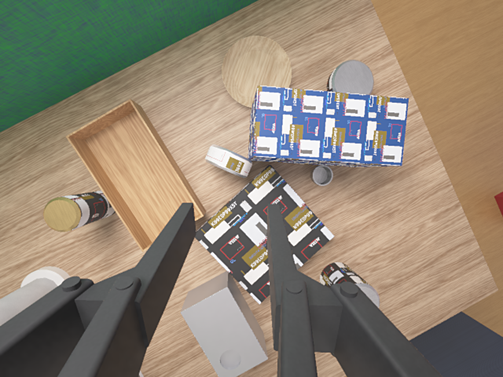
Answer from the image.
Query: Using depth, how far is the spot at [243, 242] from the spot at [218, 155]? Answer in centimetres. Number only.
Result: 17.9
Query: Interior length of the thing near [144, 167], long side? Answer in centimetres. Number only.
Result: 23.9
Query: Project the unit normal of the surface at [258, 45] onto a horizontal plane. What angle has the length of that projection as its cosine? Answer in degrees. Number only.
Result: 65
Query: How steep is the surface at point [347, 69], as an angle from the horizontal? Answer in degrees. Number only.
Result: 0
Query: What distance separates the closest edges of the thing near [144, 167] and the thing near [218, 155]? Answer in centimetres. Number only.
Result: 5.6
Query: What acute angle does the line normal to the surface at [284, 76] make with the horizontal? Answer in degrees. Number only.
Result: 64
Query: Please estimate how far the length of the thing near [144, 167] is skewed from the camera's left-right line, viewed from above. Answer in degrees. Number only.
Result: 59
